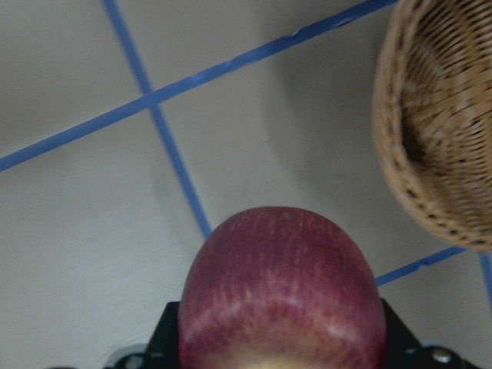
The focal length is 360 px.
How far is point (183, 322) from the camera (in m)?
0.125
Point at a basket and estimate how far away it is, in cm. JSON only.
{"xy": [433, 117], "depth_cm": 30.5}
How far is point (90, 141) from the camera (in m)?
0.296
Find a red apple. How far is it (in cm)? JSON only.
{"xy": [280, 295], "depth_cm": 12.1}
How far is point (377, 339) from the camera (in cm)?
12.2
